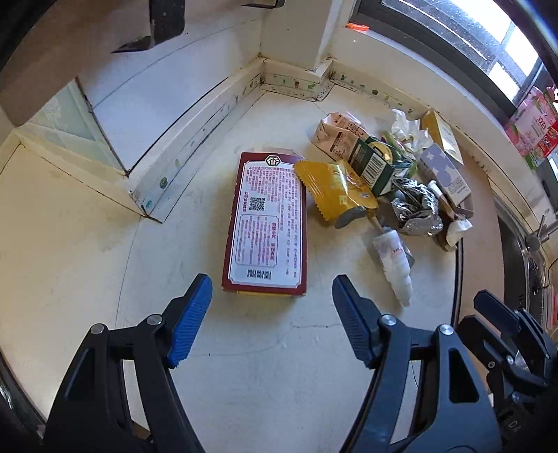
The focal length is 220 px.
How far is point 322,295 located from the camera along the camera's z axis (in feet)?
0.55

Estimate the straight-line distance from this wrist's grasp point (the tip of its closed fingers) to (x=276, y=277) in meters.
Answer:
0.01

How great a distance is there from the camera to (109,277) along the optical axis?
0.15m

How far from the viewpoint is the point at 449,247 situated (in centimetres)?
20.1

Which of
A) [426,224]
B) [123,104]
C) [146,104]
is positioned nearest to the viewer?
[123,104]

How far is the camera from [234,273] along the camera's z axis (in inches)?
5.57

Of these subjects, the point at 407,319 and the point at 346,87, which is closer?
the point at 407,319

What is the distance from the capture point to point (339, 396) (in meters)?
0.13

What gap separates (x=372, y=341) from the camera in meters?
0.07

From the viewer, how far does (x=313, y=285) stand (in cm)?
17.1

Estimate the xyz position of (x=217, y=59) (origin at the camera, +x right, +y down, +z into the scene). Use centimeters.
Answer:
(-6.4, -18.2, 18.9)

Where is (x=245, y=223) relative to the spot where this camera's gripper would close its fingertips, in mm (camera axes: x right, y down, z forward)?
(-21, -33, 27)

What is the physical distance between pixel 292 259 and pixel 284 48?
0.29 metres

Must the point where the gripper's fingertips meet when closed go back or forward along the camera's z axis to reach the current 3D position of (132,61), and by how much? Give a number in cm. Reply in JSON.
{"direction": "back", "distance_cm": 3.1}

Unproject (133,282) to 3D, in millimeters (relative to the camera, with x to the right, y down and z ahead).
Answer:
(-119, 52, 150)

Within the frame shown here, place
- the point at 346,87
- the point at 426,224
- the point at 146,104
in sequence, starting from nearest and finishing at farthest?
the point at 146,104, the point at 426,224, the point at 346,87

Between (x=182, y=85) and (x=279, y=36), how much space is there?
0.592ft

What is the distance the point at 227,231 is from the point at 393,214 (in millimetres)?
169

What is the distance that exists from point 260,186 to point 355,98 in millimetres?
263

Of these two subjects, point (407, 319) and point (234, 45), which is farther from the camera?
point (234, 45)

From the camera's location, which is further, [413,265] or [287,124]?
[287,124]

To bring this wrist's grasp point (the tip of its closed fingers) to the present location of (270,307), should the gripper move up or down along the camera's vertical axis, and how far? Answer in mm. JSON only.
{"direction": "down", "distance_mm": 32}

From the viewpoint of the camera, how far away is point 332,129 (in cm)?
20.3

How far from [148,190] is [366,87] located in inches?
14.86

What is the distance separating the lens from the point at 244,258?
0.481 ft

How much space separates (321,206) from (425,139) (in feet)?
0.71

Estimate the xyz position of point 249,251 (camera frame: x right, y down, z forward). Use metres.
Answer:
(-0.017, 0.021, 0.149)
